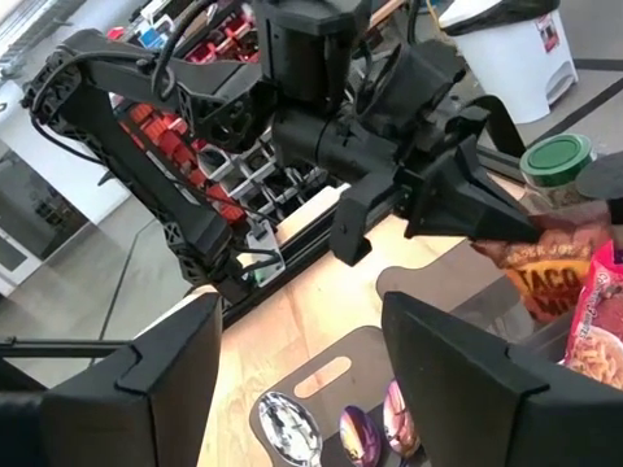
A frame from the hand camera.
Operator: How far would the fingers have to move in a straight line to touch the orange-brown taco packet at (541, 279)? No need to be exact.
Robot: 24cm.
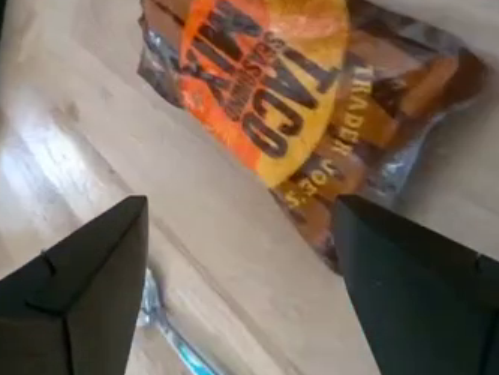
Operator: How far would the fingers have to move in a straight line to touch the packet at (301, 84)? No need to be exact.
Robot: 5cm.
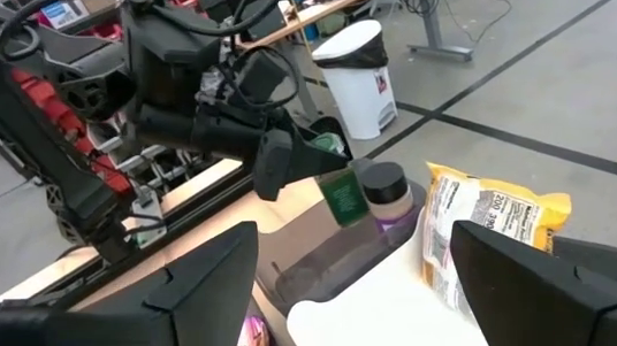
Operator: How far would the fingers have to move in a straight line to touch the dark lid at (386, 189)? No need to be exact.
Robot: 27cm.
